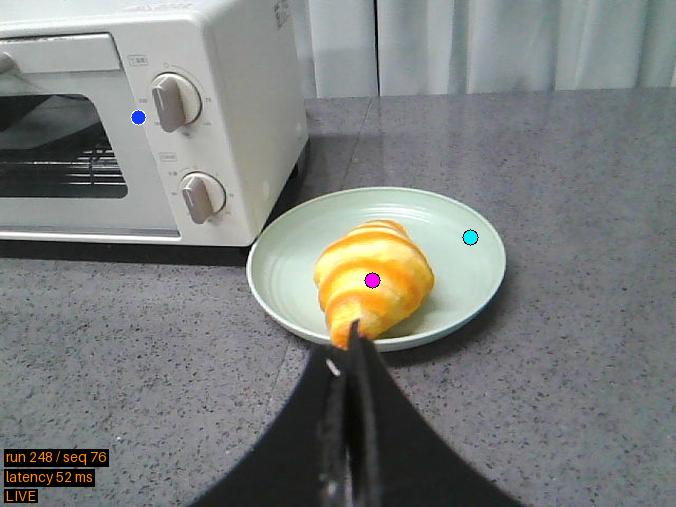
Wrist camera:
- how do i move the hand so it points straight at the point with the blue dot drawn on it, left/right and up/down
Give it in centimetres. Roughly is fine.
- Left: 14 centimetres, then up: 2 centimetres.
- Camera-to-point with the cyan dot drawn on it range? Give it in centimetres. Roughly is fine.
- 42 centimetres.
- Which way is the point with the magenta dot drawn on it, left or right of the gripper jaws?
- Right.
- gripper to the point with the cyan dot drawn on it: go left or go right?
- Right.
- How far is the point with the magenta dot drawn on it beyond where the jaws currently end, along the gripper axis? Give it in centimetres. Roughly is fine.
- 20 centimetres.
